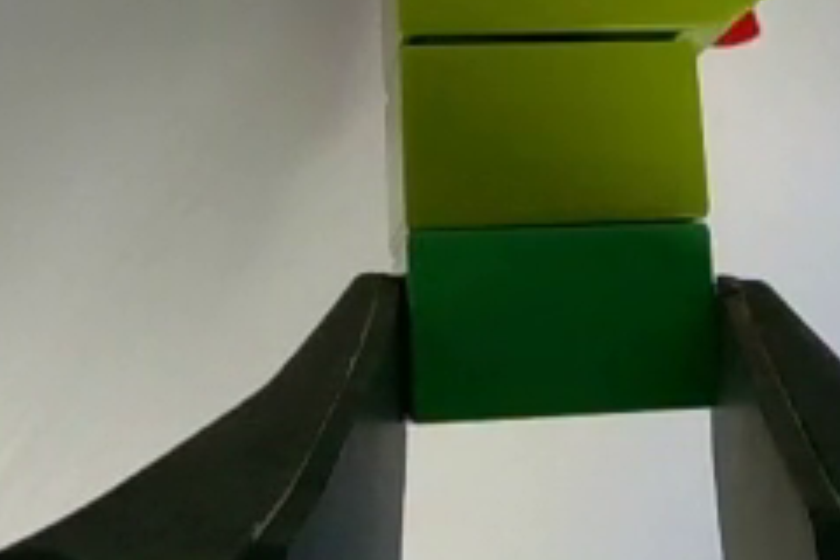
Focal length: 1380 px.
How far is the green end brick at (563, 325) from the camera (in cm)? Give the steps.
Real size ≈ 1.8 cm
Opposite edges: (560, 230), (566, 415)
Size in the image = √((566 − 560)² + (415 − 230)²) = 185 px
Distance = focal length × real size / size in the image = 1380 × 1.8 / 185 = 13.4 cm
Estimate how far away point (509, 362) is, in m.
0.135
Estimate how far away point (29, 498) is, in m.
0.228
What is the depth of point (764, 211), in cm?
30.4
